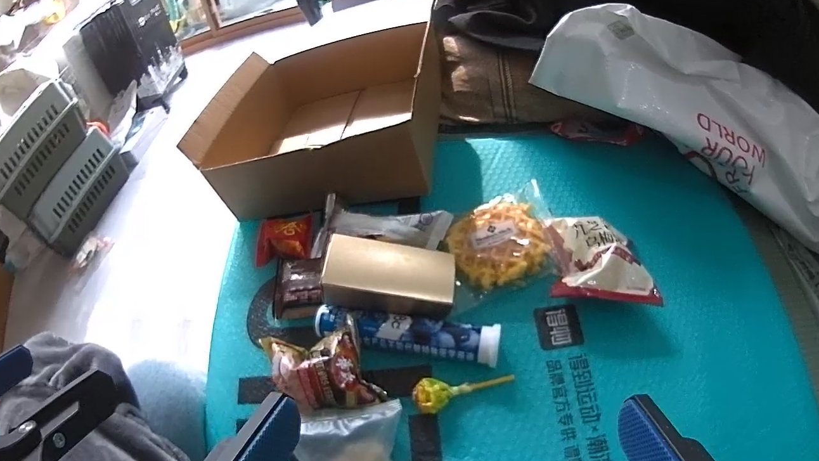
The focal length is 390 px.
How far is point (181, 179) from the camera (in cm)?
103.0
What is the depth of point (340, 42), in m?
0.426
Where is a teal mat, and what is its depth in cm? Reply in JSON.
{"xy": [690, 336], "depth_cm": 30.2}
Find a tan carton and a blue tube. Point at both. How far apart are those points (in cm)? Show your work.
Tan carton: at (388, 274), depth ≈ 28.2 cm
Blue tube: at (423, 335), depth ≈ 28.4 cm
Offset in the image plane ≈ 5.1 cm
Depth offset = 28.4 - 28.2 = 0.2 cm
Total distance = √(offset in the image plane² + depth offset²) = √(5.1² + 0.2²) = 5.1 cm
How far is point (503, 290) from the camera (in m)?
0.332
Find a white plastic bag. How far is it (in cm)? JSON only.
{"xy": [709, 129], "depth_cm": 31.6}
